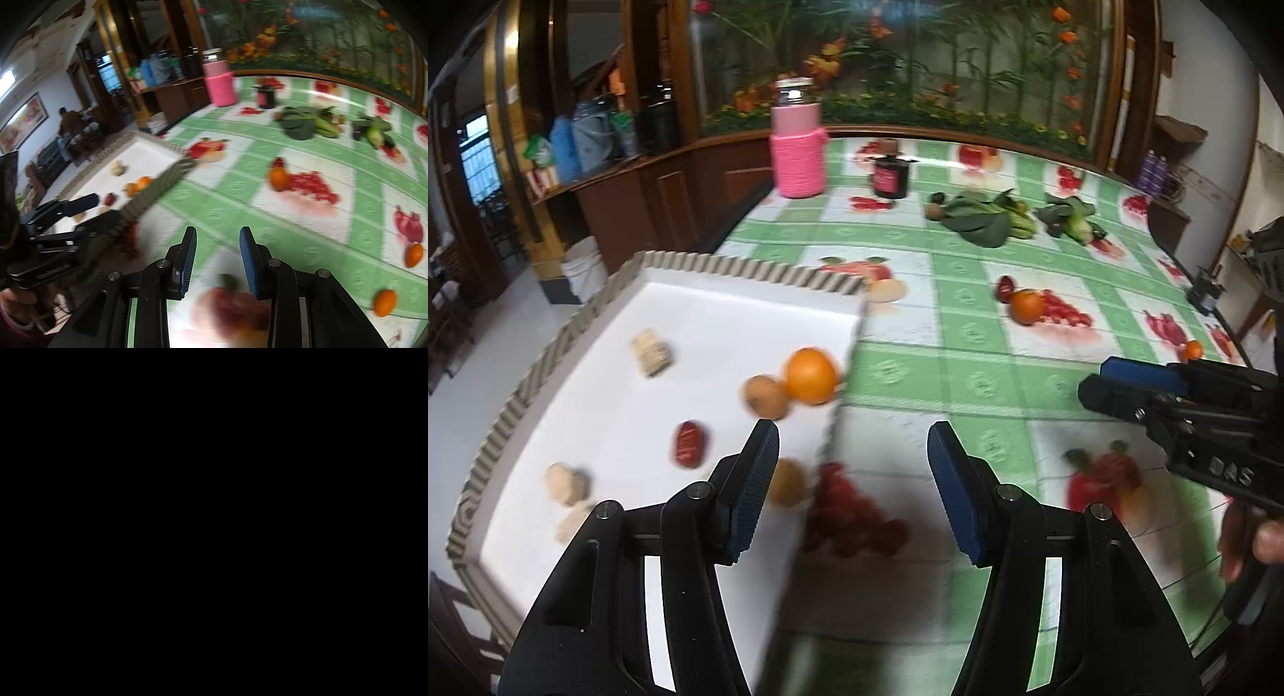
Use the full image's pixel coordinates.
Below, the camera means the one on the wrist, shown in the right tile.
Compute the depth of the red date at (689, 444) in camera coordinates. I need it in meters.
0.165 meters
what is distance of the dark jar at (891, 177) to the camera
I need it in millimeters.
434 millimeters
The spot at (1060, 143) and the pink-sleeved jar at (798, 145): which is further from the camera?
the spot at (1060, 143)
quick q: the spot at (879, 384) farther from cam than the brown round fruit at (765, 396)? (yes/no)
yes
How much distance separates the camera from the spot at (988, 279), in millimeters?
314 millimeters
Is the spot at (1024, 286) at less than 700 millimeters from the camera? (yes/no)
yes
